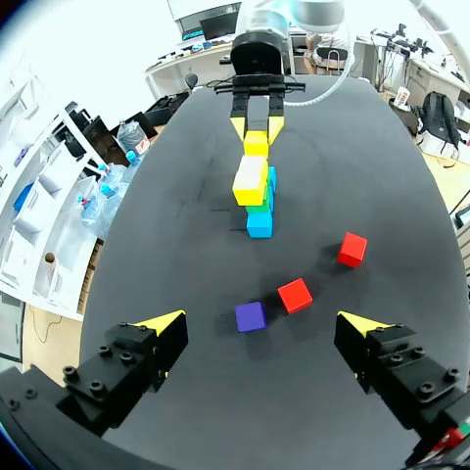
Operator: In this image, is the purple cube narrower than 1.4 centimeters? Answer yes or no.
Robot: no
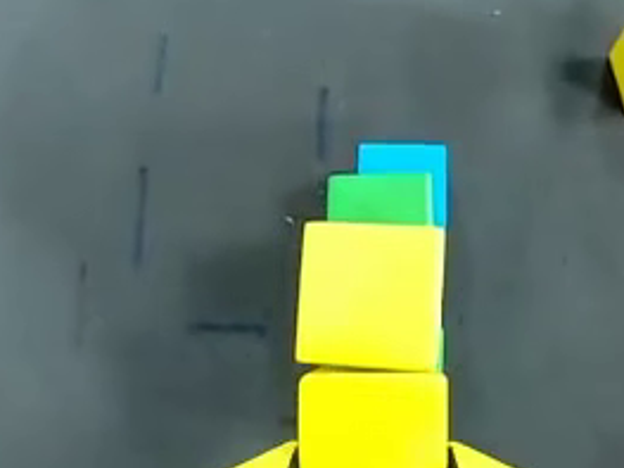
Operator: In this image, is the top yellow cube narrower than 1 centimeter? Answer yes or no.
Robot: no
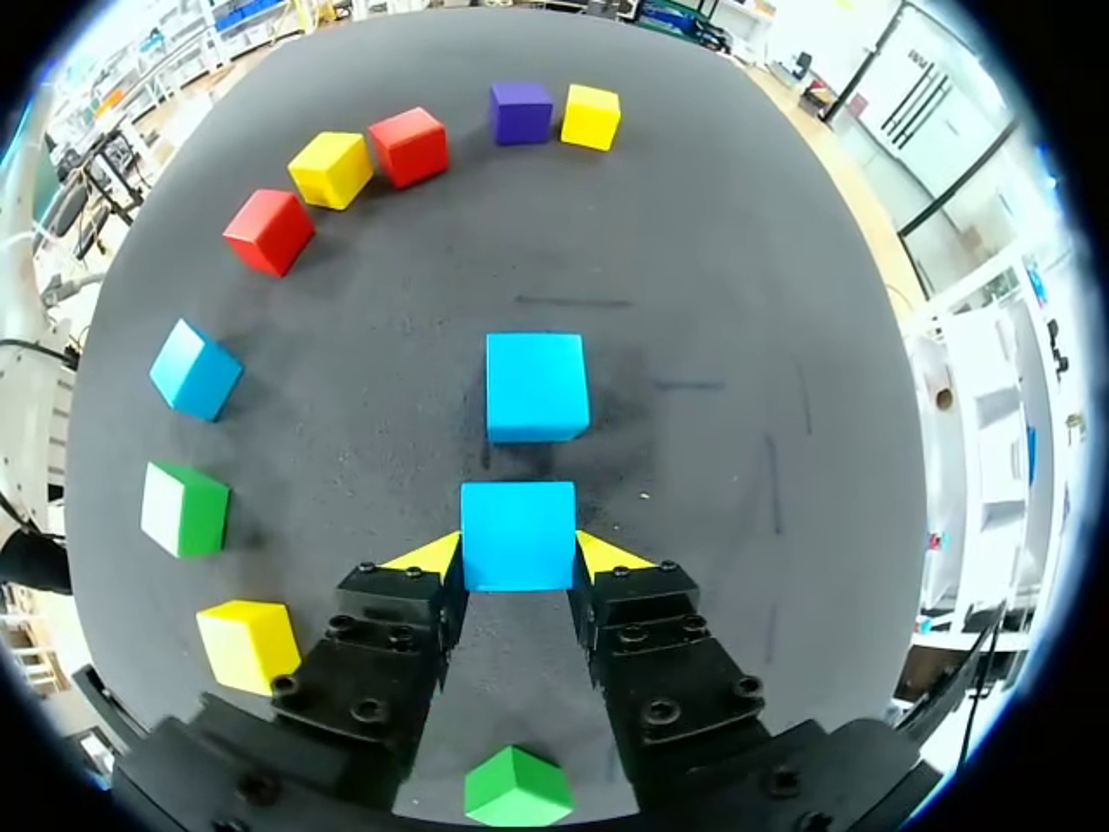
Operator: In this image, is the blue cube narrower than 2 centimeters? Answer yes or no.
Robot: no
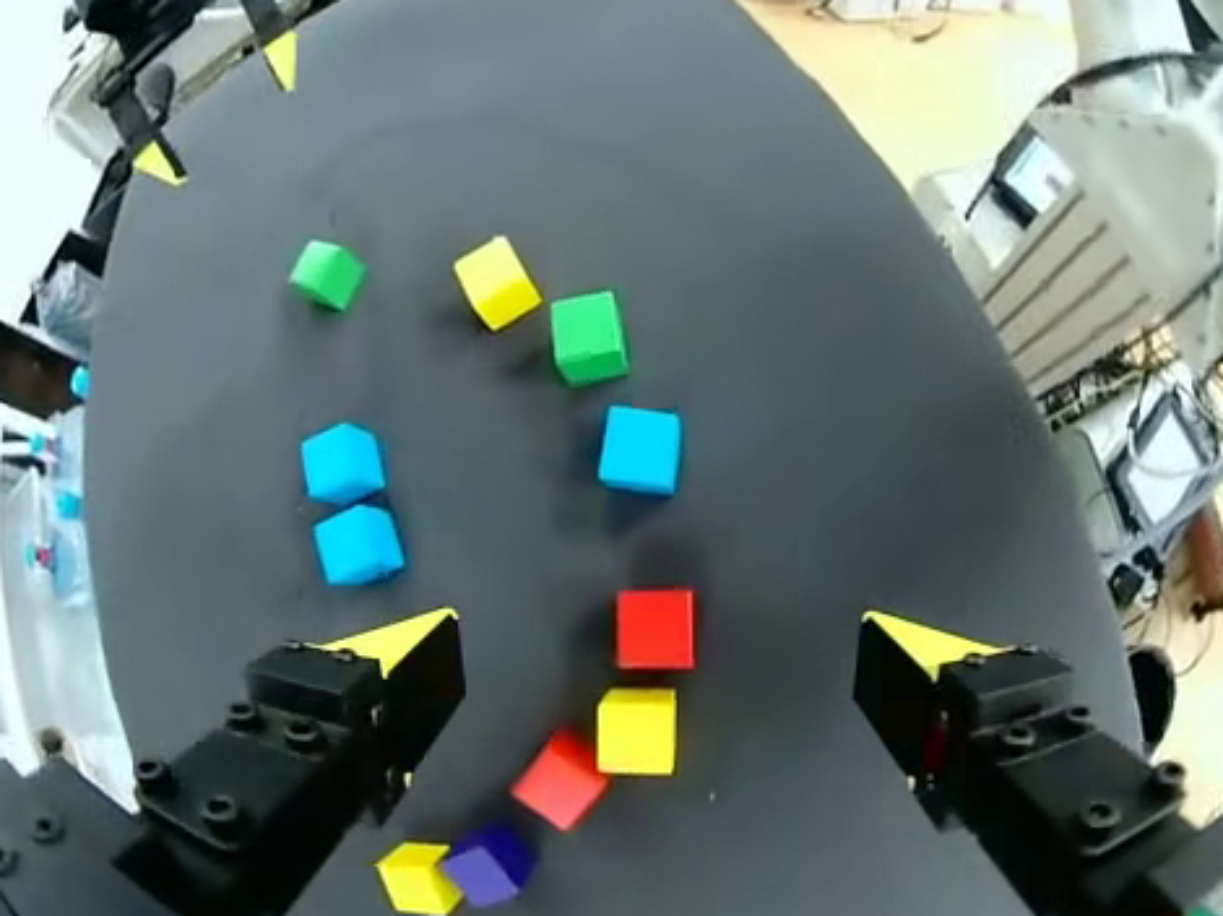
Operator: In this image, is the red cube near column 657, row 631 narrower than 2 centimeters? Answer yes or no.
Robot: no
